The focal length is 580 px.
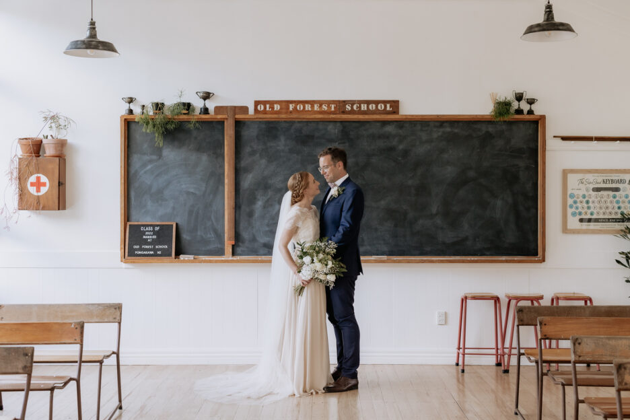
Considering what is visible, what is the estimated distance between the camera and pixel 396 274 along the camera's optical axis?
543 cm

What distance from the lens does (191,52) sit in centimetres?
543

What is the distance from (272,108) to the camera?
5.39m

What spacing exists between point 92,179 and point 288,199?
2082 mm

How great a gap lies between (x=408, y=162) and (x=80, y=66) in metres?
3.20

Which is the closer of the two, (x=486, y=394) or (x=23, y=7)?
(x=486, y=394)

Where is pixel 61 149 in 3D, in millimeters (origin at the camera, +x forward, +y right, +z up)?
(5309, -2319, 551)

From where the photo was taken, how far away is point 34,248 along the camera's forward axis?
17.9ft

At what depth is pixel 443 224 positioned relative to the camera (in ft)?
17.7

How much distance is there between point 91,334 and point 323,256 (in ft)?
8.44

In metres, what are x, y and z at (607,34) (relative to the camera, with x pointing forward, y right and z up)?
(5.40, 2.72, 1.63)

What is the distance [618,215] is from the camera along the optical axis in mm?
5387

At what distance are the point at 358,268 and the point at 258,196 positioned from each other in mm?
1329

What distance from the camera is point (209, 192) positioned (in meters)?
5.43

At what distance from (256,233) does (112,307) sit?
1740mm

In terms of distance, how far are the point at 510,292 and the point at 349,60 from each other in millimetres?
2627

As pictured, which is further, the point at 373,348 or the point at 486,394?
the point at 373,348

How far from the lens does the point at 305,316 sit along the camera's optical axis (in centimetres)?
435

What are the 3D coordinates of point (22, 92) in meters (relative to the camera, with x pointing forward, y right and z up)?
(5.44, -2.74, 1.10)

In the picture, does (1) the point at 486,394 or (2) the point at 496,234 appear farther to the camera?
(2) the point at 496,234

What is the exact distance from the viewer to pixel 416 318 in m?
5.43
